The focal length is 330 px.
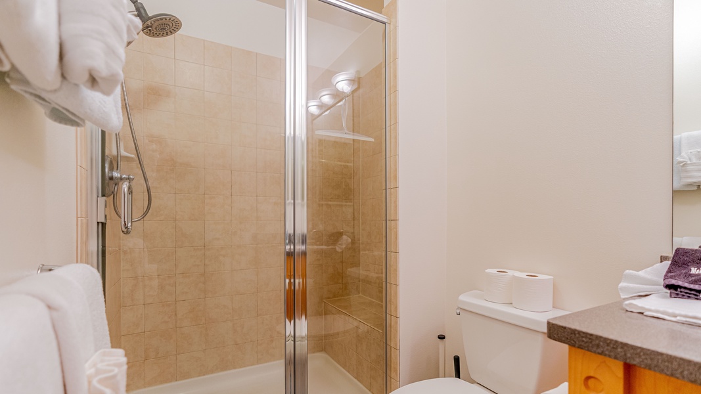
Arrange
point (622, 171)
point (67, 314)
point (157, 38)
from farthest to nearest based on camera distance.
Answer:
point (157, 38) > point (622, 171) > point (67, 314)

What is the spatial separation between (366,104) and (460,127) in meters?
0.49

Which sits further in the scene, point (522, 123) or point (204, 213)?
point (204, 213)

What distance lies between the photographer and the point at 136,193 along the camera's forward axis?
1.48m

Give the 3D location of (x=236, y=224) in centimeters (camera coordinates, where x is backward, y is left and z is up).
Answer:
(-167, 57, -14)

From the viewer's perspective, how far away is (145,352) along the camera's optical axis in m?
1.59

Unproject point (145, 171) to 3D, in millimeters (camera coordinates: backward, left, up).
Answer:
(-1512, 925, 114)

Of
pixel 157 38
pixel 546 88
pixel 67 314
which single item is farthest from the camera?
pixel 157 38

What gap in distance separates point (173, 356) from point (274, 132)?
120cm

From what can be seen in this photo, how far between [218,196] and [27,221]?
1175mm

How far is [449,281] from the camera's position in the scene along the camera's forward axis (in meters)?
1.71

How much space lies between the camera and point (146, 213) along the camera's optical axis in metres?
1.54

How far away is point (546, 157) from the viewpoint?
130 cm

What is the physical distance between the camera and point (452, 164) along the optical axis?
5.65ft

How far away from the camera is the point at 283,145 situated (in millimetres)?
1507

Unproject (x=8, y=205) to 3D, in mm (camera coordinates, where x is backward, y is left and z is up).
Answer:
(-458, 467, -11)

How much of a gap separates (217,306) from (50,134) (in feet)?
4.03

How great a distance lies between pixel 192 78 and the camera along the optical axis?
5.35 ft

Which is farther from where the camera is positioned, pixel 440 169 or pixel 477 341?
pixel 440 169

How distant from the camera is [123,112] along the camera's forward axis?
1477 mm

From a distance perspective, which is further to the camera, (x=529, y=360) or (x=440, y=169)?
(x=440, y=169)

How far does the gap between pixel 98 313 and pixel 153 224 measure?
3.79ft

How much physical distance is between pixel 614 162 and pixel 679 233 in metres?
0.27
